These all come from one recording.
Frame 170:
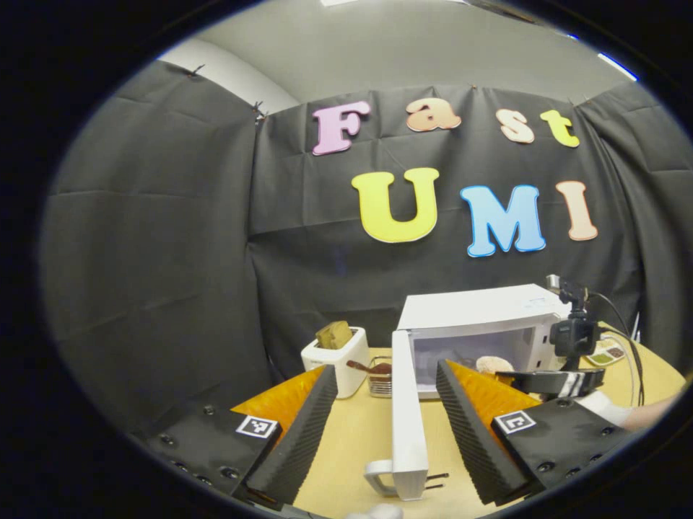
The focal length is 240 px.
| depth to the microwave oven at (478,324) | 38.7 centimeters. |
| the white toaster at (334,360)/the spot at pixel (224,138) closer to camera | The white toaster at (334,360). |
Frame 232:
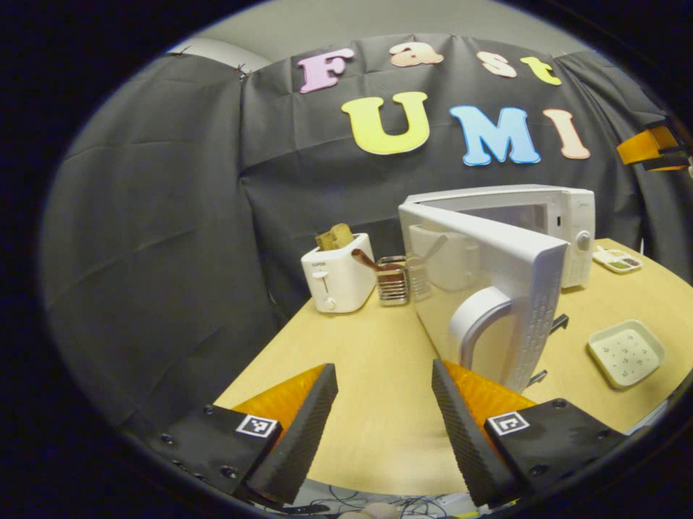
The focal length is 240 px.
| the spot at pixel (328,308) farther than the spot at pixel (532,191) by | 26.4 centimeters. |
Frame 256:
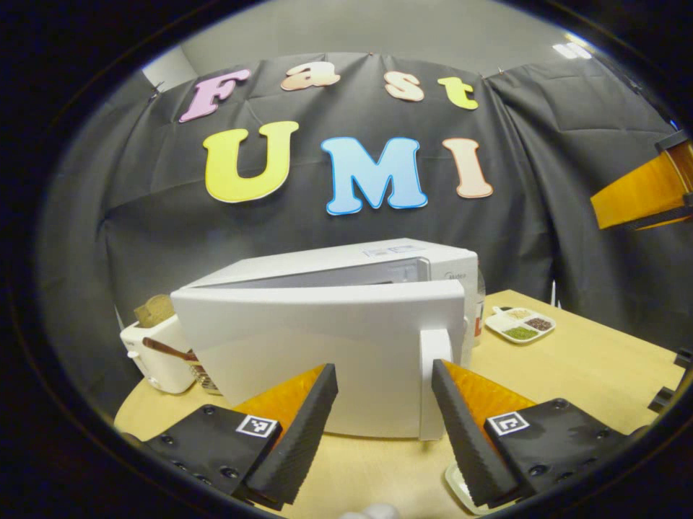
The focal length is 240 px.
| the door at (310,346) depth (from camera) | 18.5 centimeters. |
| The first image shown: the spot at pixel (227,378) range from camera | 72.9 centimeters. |
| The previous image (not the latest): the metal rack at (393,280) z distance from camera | 54.6 centimeters. |
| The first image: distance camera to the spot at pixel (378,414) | 46.6 centimeters. |
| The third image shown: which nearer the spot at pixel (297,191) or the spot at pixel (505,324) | The spot at pixel (505,324). |
